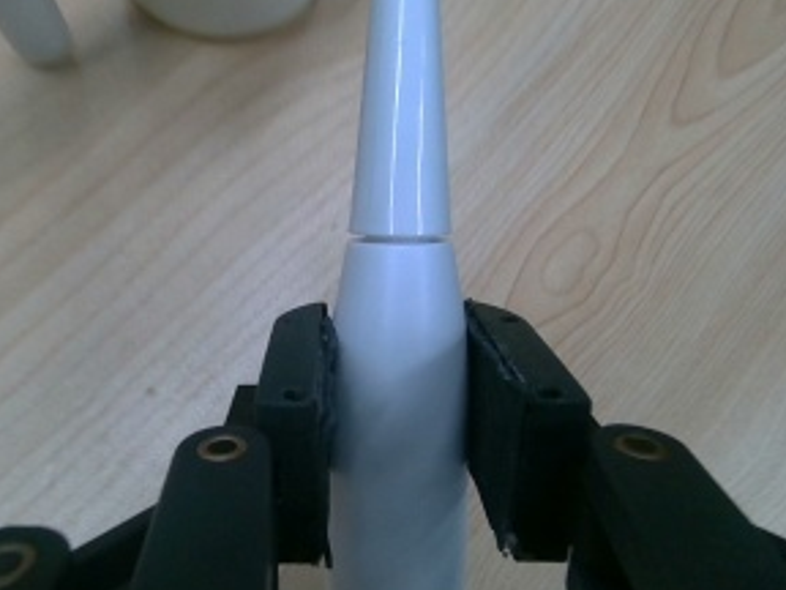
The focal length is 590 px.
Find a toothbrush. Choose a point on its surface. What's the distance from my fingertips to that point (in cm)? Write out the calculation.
Where the fingertips would meet: at (386, 353), depth ~ 11.2 cm
Toothbrush: at (399, 449), depth ~ 9.2 cm
Forward = object depth - fingertip depth = 9.2 - 11.2 = -2.0 cm
Right of the fingertips ~ 0.0 cm
Down from the fingertips ~ 1.4 cm
Straight-line distance = sqrt(forward**2 + right**2 + down**2) = sqrt((-2.0)**2 + 0.0**2 + 1.4**2) = 2.4 cm
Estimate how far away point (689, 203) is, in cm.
18.5
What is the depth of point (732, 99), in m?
0.197
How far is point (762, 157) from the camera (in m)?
0.192
